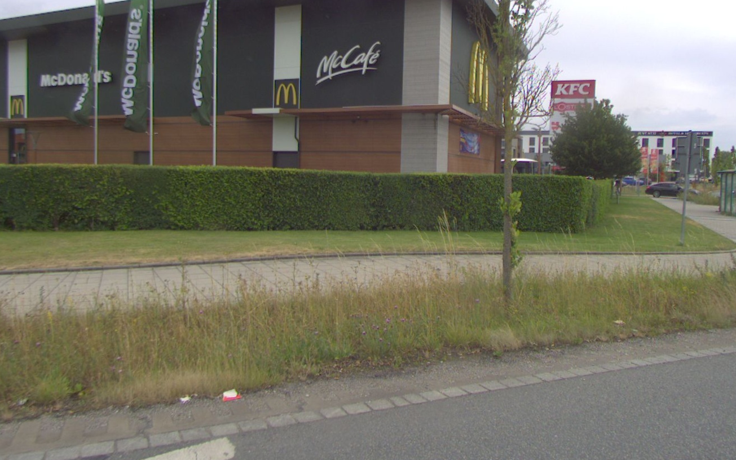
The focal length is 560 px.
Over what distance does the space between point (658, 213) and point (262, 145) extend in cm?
1885

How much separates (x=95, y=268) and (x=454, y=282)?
5329mm

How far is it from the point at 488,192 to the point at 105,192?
10.3 metres

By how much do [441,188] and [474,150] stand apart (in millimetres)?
12363

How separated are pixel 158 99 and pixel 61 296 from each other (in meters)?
23.1

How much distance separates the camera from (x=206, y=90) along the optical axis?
2112cm

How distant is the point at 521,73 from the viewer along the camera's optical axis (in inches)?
260

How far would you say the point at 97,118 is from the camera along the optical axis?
1137 inches

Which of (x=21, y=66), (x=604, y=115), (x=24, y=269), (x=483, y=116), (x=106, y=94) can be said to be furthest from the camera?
(x=604, y=115)

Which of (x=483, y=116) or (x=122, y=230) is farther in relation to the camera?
(x=122, y=230)

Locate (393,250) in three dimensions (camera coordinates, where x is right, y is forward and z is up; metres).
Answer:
(0.50, 10.92, -0.39)

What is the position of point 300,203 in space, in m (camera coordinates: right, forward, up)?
(-1.80, 14.85, 0.69)

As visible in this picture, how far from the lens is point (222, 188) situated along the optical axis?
46.3 feet

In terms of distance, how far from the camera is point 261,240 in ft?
38.6

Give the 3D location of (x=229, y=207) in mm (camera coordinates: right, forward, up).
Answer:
(-3570, 14285, 543)

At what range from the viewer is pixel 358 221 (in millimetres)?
15470

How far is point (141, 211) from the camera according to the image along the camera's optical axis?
13.7 meters

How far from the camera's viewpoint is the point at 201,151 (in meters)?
26.9

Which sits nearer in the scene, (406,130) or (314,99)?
(406,130)

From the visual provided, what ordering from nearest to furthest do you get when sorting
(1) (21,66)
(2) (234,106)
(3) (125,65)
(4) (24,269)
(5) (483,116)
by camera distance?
(5) (483,116) < (4) (24,269) < (3) (125,65) < (2) (234,106) < (1) (21,66)

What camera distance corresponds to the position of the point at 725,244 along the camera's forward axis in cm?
1503

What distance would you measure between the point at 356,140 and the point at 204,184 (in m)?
10.4

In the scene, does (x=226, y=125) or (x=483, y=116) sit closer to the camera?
(x=483, y=116)
